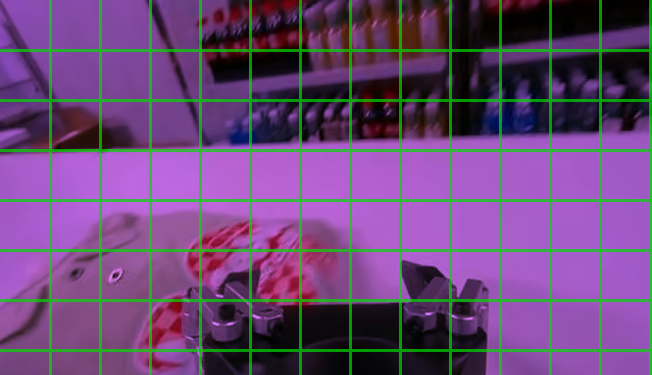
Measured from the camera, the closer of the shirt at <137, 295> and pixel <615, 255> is pixel <615, 255>.
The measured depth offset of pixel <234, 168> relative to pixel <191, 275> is 0.19 m.
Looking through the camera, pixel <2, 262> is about 0.43 m away.
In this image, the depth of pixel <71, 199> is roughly 0.55 m.
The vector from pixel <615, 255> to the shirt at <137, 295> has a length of 0.39 m.
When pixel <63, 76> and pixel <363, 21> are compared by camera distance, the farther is pixel <63, 76>.
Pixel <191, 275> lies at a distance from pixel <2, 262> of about 0.29 m.
